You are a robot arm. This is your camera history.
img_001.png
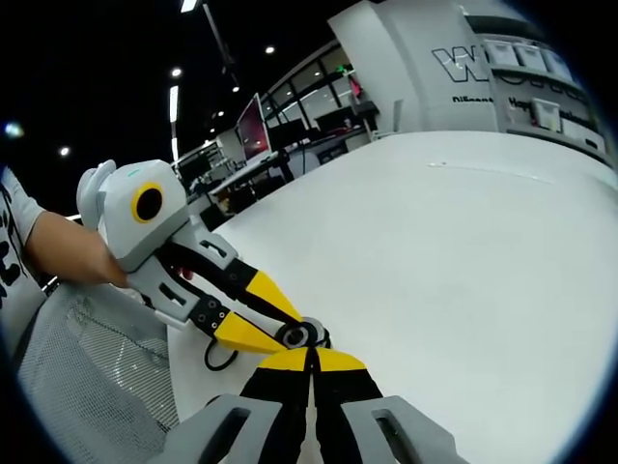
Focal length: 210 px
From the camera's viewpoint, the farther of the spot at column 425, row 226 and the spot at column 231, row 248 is the spot at column 425, row 226.
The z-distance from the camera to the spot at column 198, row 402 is 0.121 m.
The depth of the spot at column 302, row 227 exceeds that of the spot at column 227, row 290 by 0.177 m.
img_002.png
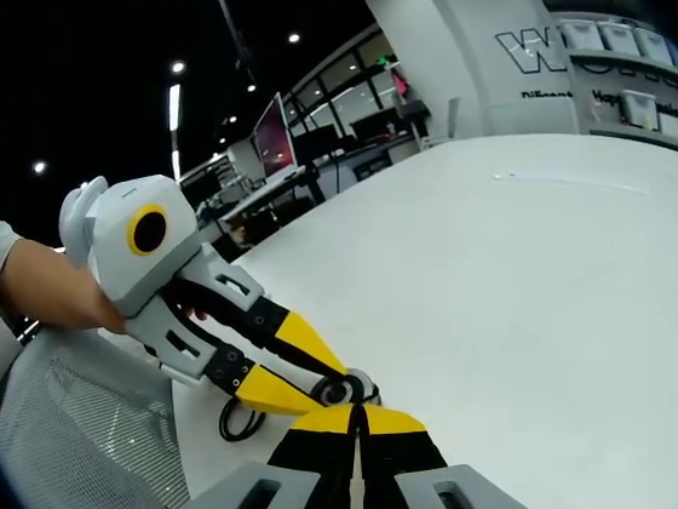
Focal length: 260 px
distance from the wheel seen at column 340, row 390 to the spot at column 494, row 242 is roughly 0.202 m
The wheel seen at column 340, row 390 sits 0.129 m from the camera.
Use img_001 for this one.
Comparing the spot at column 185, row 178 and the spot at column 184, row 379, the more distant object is the spot at column 185, row 178.
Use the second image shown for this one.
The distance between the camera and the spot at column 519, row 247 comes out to 0.200 m.
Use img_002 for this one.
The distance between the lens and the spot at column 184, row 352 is 0.119 m.
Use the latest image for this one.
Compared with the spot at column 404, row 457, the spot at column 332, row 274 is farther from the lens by 0.245 m.
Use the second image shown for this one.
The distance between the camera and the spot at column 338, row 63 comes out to 3.107 m.
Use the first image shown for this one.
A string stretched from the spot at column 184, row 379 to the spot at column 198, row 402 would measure 0.038 m.
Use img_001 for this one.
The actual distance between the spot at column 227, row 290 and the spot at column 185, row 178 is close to 3.342 m.
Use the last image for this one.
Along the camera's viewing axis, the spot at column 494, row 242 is 0.223 m out.
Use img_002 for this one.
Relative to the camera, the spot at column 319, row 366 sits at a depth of 0.138 m.
